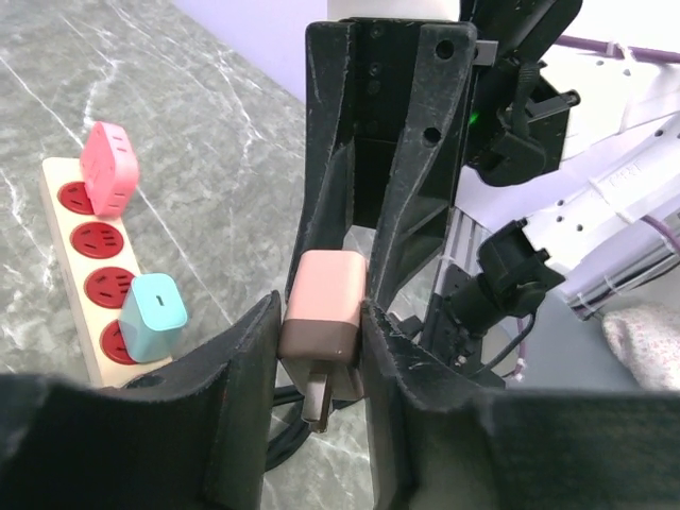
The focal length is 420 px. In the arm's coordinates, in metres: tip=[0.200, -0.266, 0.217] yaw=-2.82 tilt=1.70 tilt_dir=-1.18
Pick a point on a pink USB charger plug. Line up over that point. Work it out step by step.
Pink USB charger plug: at (326, 298)
Spot straight below the gripper: (322, 307)
Offset right in the picture ~ -0.002 m
Offset up in the picture ~ -0.003 m
Picture right, in the arm's axes = (cos(yaw), sin(yaw)) = (cos(-2.82), sin(-2.82)) = (-0.949, -0.316)
Picture up, in the arm's axes = (-sin(yaw), cos(yaw)) = (0.316, -0.949)
Move = offset right * picture right + offset up * picture up = -0.002 * (-0.949, -0.316) + (-0.003) * (0.316, -0.949) = (0.001, 0.003) m
New position = tip + move = (0.200, -0.266) + (0.001, 0.003) = (0.201, -0.263) m
Length of the move = sqrt(0.001**2 + 0.003**2) = 0.003 m
Lined up before moving (within 0.02 m)? 0.003 < 0.02, so yes
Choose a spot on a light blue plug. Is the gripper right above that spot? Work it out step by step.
Light blue plug: at (153, 317)
Spot straight below the gripper: (322, 307)
Offset right in the picture ~ -0.054 m
Offset up in the picture ~ 0.065 m (measured in the arm's xy plane; from this camera angle, the point appears below the landing spot)
Picture right, in the arm's axes = (cos(yaw), sin(yaw)) = (cos(-2.82), sin(-2.82)) = (-0.949, -0.316)
Picture up, in the arm's axes = (-sin(yaw), cos(yaw)) = (0.316, -0.949)
Move = offset right * picture right + offset up * picture up = -0.054 * (-0.949, -0.316) + 0.065 * (0.316, -0.949) = (0.072, -0.045) m
New position = tip + move = (0.200, -0.266) + (0.072, -0.045) = (0.272, -0.311) m
Length of the move = sqrt(0.072**2 + (-0.045)**2) = 0.085 m
Lined up (within 0.02 m)? 0.085 >= 0.02, so no
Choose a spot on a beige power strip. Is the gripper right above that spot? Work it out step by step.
Beige power strip: at (55, 185)
Spot straight below the gripper: (322, 307)
Offset right in the picture ~ -0.164 m
Offset up in the picture ~ 0.183 m
Picture right, in the arm's axes = (cos(yaw), sin(yaw)) = (cos(-2.82), sin(-2.82)) = (-0.949, -0.316)
Picture up, in the arm's axes = (-sin(yaw), cos(yaw)) = (0.316, -0.949)
Move = offset right * picture right + offset up * picture up = -0.164 * (-0.949, -0.316) + 0.183 * (0.316, -0.949) = (0.213, -0.122) m
New position = tip + move = (0.200, -0.266) + (0.213, -0.122) = (0.413, -0.388) m
Length of the move = sqrt(0.213**2 + (-0.122)**2) = 0.245 m
Lined up (within 0.02 m)? 0.245 >= 0.02, so no
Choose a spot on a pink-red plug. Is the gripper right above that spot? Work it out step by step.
Pink-red plug: at (109, 165)
Spot straight below the gripper: (322, 307)
Offset right in the picture ~ -0.125 m
Offset up in the picture ~ 0.170 m
Picture right, in the arm's axes = (cos(yaw), sin(yaw)) = (cos(-2.82), sin(-2.82)) = (-0.949, -0.316)
Picture up, in the arm's axes = (-sin(yaw), cos(yaw)) = (0.316, -0.949)
Move = offset right * picture right + offset up * picture up = -0.125 * (-0.949, -0.316) + 0.170 * (0.316, -0.949) = (0.172, -0.122) m
New position = tip + move = (0.200, -0.266) + (0.172, -0.122) = (0.372, -0.388) m
Length of the move = sqrt(0.172**2 + (-0.122)**2) = 0.211 m
Lined up (within 0.02 m)? 0.211 >= 0.02, so no
